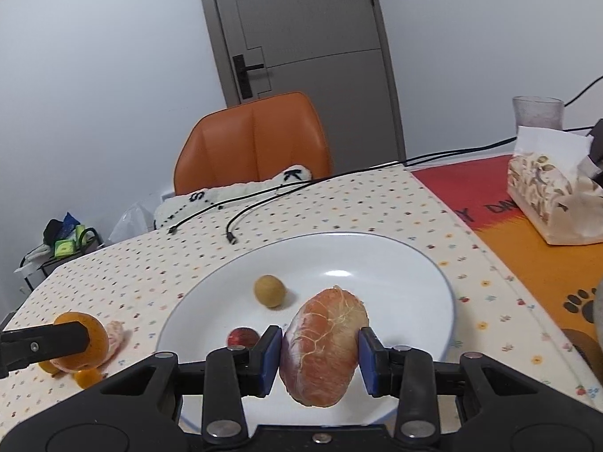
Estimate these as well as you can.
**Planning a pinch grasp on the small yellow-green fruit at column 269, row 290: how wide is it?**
1.1 inches

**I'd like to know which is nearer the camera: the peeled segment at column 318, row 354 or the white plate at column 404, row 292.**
the peeled segment

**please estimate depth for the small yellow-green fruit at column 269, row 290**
10.4 inches

